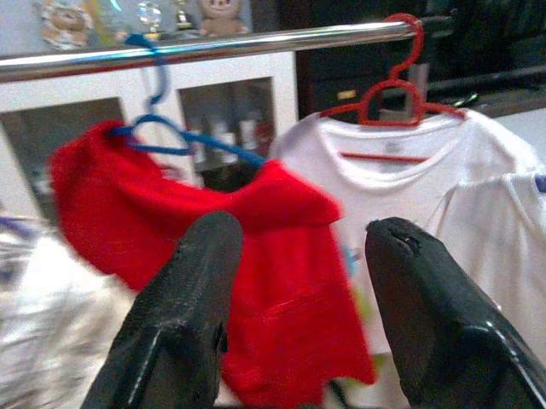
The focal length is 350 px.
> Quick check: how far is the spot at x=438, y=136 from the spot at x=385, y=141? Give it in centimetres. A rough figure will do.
7
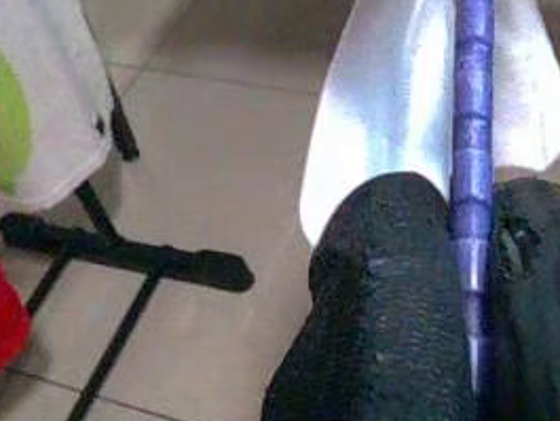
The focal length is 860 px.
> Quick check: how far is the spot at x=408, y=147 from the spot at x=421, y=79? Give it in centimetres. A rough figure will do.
1
